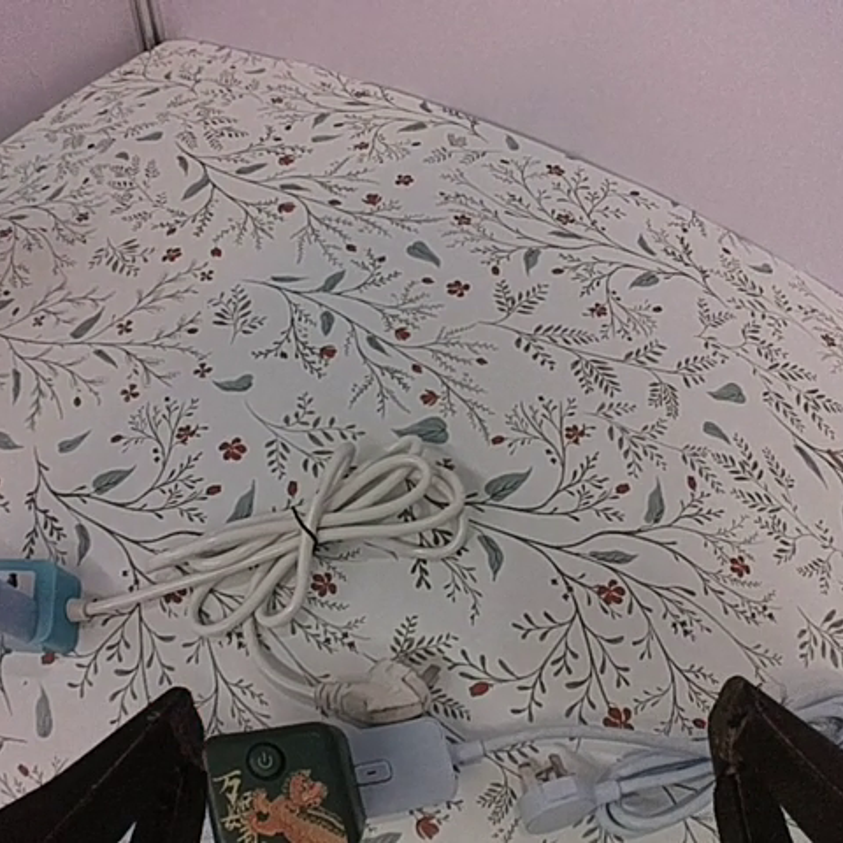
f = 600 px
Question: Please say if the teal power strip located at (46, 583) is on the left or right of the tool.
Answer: Left

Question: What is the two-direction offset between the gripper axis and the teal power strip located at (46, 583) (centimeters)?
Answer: 22 centimeters left / 11 centimeters down

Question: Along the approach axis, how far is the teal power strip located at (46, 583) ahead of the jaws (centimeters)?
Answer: 15 centimeters

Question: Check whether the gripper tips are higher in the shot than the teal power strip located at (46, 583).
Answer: No

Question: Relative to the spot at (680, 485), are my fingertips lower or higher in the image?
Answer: Lower

